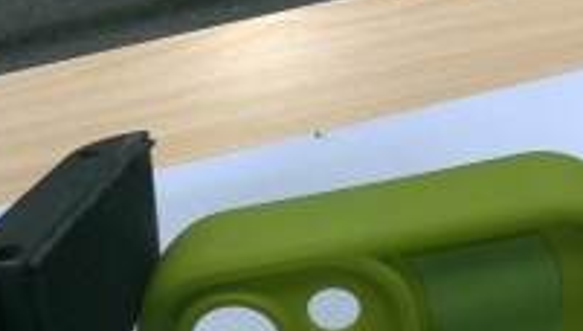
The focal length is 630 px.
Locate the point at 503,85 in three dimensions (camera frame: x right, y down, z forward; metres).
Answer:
(0.102, -0.038, 0.293)

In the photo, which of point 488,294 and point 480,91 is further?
point 480,91

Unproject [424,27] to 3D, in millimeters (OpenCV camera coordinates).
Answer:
(70, -72, 321)

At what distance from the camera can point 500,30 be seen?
314 mm

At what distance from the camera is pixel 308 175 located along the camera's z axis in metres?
0.252

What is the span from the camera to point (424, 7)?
330mm

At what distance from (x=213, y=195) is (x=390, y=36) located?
5.21 inches

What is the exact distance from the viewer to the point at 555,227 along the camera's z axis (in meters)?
0.078

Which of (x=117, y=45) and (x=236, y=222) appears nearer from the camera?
(x=236, y=222)

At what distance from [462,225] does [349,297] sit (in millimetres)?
22

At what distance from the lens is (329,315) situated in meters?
0.083

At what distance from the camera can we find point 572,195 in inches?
3.02

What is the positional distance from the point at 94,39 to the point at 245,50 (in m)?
1.079

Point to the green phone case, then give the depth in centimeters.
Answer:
(424, 320), 9.7 centimeters

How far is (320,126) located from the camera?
0.292 meters

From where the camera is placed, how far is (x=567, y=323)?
0.287 ft

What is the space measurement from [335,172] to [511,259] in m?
0.163

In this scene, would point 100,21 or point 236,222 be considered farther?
point 100,21
